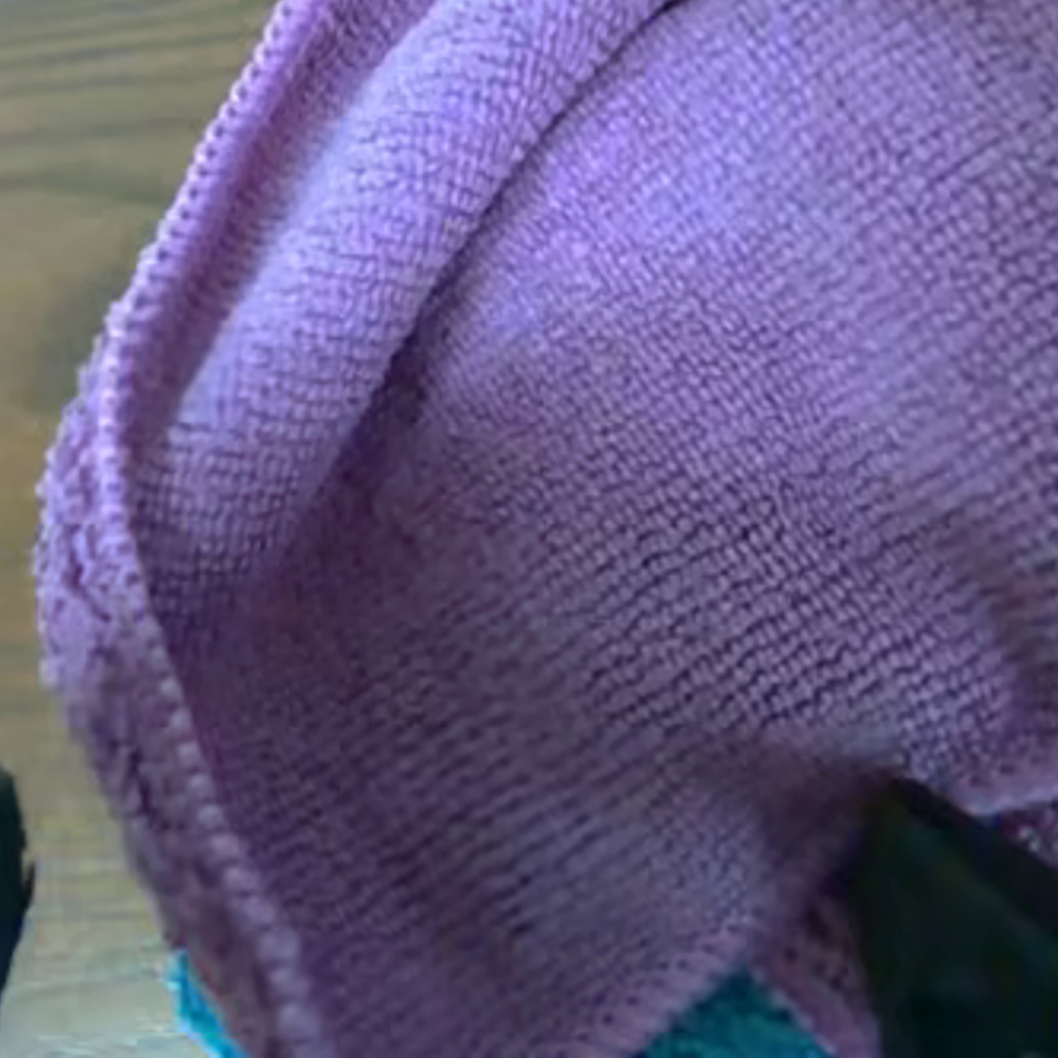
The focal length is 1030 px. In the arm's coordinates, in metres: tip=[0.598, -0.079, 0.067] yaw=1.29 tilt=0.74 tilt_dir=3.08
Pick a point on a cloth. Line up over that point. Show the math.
Cloth: pixel (764, 411)
Spot straight below the gripper: (440, 856)
Gap right in the picture ≈ 0.033 m
Gap up in the picture ≈ 0.044 m
Picture right, in the arm's axes = (cos(yaw), sin(yaw)) = (cos(1.29), sin(1.29)) = (0.277, 0.961)
Picture up, in the arm's axes = (-sin(yaw), cos(yaw)) = (-0.961, 0.277)
Move = gap right × picture right + gap up × picture up = 0.033 × (0.277, 0.961) + 0.044 × (-0.961, 0.277) = (-0.033, 0.044) m
Target = tip + move = (0.598, -0.079) + (-0.033, 0.044) = (0.565, -0.035) m
Length of the move = √((-0.033)² + 0.044²) = 0.055 m
Lined up before the move (within 0.02 m)? 0.055 ≥ 0.02, so no
